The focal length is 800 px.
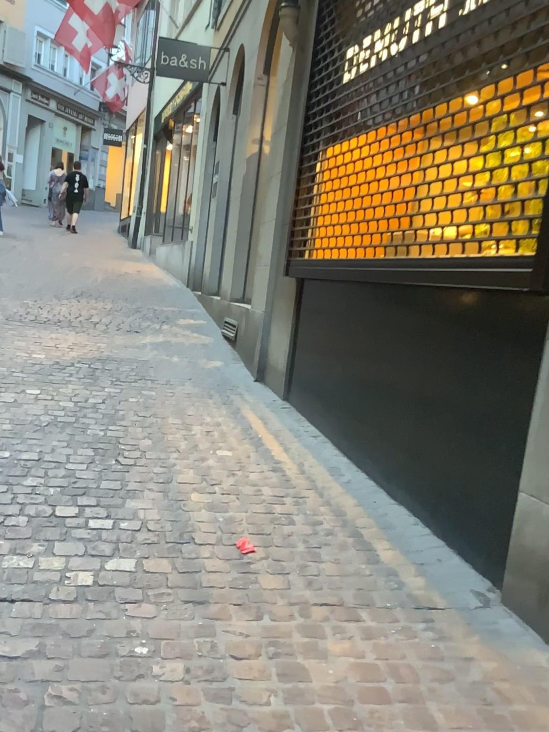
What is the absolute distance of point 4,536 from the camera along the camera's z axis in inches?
107

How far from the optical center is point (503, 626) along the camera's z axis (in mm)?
2517

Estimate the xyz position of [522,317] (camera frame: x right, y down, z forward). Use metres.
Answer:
(0.85, -0.16, 2.77)

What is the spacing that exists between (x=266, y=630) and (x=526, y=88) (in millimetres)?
1969

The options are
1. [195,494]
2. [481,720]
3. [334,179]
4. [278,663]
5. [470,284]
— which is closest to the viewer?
[481,720]

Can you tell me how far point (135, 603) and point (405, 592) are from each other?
920 mm

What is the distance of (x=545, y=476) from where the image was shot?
2.51 m

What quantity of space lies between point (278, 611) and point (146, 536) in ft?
2.13

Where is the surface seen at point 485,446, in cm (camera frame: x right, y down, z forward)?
(76, 29, 290)

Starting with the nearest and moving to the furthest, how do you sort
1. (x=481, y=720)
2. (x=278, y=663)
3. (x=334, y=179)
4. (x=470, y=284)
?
(x=481, y=720), (x=278, y=663), (x=470, y=284), (x=334, y=179)

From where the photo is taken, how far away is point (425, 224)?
3.36 metres

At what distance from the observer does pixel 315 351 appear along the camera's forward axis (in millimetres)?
4772

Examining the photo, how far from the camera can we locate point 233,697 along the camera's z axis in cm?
196

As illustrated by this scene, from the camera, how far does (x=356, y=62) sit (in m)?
4.36

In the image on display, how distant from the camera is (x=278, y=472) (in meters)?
3.79

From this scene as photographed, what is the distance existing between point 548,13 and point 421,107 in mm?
779

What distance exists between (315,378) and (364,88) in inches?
63.3

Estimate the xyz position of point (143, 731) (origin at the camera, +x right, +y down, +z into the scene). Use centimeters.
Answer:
(-30, 83, 178)

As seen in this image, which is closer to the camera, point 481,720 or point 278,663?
point 481,720

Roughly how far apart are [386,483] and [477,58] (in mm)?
1798

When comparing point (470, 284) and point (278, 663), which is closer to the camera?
point (278, 663)

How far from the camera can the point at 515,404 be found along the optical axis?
2.76 metres
